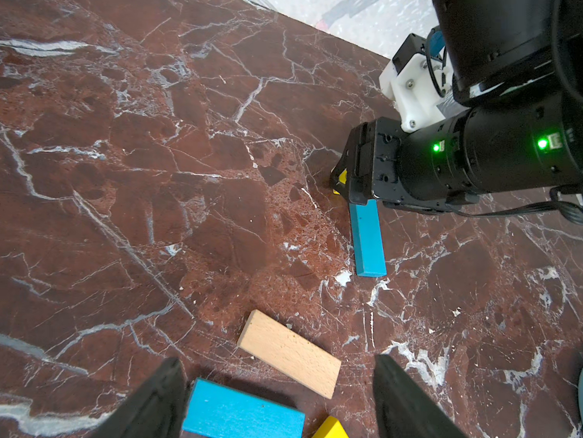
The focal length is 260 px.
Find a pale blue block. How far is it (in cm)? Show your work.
Pixel: (365, 217)
Edges: (352, 241), (381, 237)
Span in the image = √((381 - 352)² + (241 - 237)²) = 29 px
Physical span ≈ 3.4 cm
Distance from the camera = focal length · physical span / span in the image = 260 · 3.4 / 29 = 30.5 cm
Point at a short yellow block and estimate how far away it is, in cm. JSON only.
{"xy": [334, 433], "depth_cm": 20.9}
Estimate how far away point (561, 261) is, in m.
0.427
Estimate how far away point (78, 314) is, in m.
0.191
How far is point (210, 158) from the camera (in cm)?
27.1
